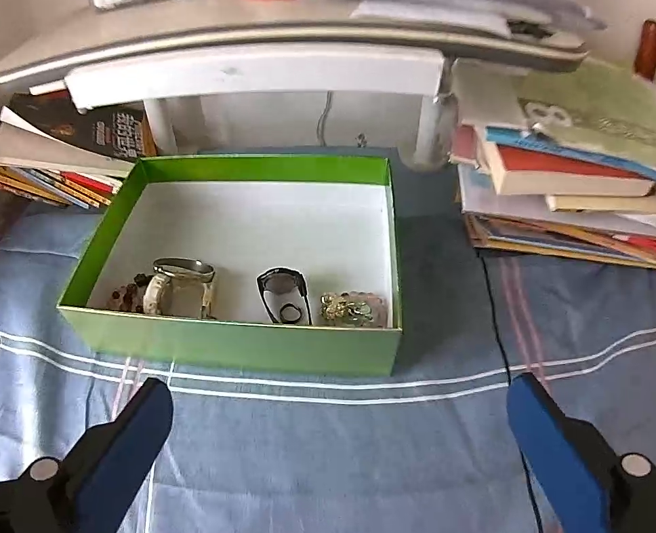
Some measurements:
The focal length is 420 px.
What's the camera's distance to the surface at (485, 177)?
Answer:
37.0 centimetres
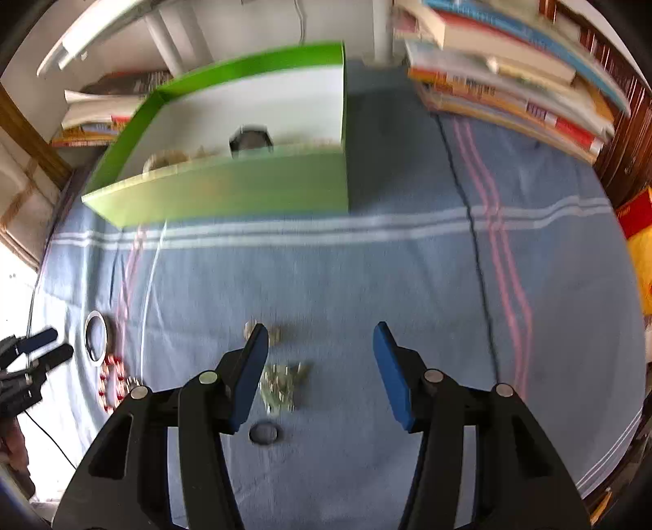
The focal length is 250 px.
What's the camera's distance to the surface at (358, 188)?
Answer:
20.7 centimetres
